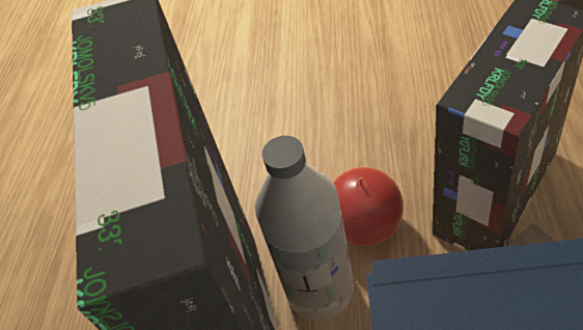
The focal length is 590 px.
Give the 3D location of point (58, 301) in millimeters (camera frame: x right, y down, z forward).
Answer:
(-235, 137, 623)

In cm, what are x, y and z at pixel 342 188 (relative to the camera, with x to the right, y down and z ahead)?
(5.0, 2.2, 56.4)

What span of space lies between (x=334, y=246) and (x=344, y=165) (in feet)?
0.66

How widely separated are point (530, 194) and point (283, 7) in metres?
0.47

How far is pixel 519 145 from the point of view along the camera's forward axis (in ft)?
1.41

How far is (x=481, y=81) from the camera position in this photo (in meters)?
0.45

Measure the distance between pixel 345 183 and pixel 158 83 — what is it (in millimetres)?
279

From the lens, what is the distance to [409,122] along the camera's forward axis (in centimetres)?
69.3

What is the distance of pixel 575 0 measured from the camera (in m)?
0.69

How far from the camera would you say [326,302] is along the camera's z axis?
0.54 meters

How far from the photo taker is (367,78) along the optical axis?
751 millimetres

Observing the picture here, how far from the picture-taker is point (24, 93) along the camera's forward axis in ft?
2.75

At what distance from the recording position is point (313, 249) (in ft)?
1.52

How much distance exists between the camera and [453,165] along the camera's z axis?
1.605 ft

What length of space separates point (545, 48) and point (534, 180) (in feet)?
0.51

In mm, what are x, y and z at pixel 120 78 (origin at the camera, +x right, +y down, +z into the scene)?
(-94, -48, 333)
